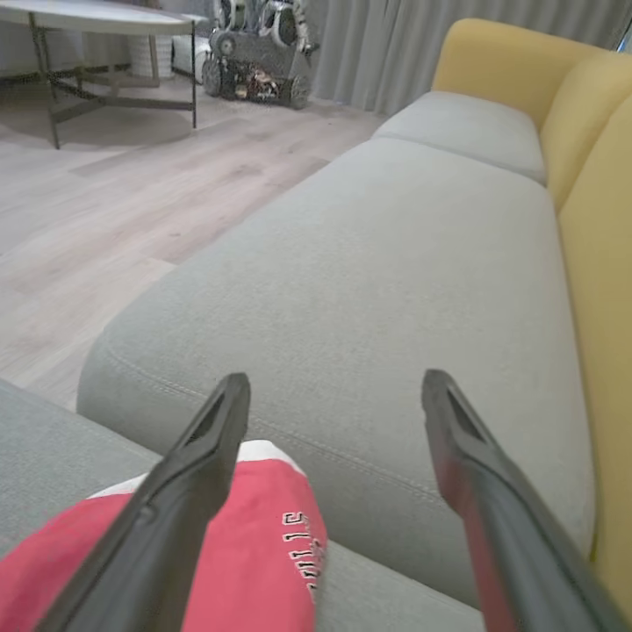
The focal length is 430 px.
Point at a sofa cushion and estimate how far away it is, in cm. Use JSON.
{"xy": [470, 132], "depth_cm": 142.8}
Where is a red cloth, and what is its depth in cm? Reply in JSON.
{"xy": [260, 564], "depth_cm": 23.5}
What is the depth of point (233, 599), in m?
0.220
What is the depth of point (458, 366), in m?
0.467
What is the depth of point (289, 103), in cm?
280.6
